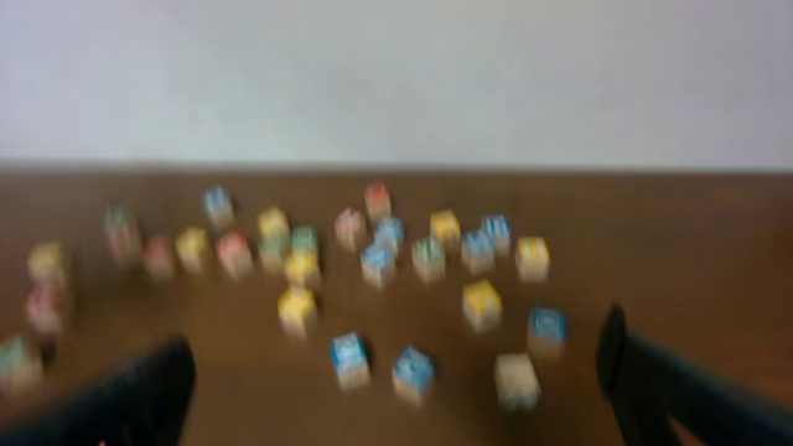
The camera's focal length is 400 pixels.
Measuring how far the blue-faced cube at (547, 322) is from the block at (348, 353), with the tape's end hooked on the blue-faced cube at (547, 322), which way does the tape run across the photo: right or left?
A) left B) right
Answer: A
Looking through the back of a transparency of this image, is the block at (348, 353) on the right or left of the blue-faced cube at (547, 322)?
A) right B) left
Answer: A
